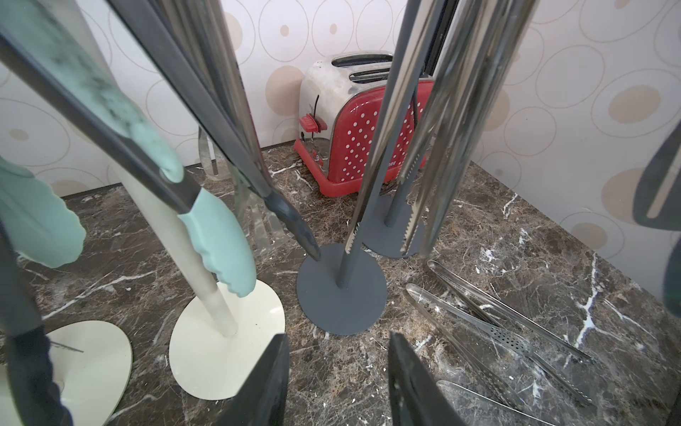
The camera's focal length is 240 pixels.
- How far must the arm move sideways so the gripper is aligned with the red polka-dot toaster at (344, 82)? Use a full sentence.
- The sideways correction needed to align the end effector with the red polka-dot toaster at (344, 82) is 1.1 centimeters to the right.
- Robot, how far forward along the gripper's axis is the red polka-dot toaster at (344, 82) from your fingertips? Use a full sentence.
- The fingertips would draw even with the red polka-dot toaster at (344, 82) after a forward move of 37.1 centimeters.
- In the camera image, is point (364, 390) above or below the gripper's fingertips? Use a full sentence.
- Point (364, 390) appears below the gripper's fingertips in the camera image.
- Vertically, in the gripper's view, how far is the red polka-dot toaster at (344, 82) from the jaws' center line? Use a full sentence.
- In end-effector coordinates, the vertical delta from the gripper's pointing axis to the red polka-dot toaster at (344, 82) is 9.0 centimeters up.
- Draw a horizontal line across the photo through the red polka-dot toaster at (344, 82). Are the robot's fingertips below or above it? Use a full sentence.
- In the photo, the robot's fingertips are below the red polka-dot toaster at (344, 82).
